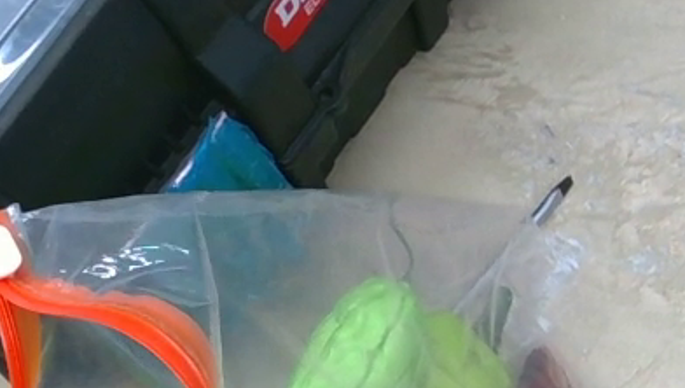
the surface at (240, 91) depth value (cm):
27.9
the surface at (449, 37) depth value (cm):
45.1
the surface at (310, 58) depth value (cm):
31.6
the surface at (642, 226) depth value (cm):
38.2
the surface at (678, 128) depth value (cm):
39.8
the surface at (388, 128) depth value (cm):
43.6
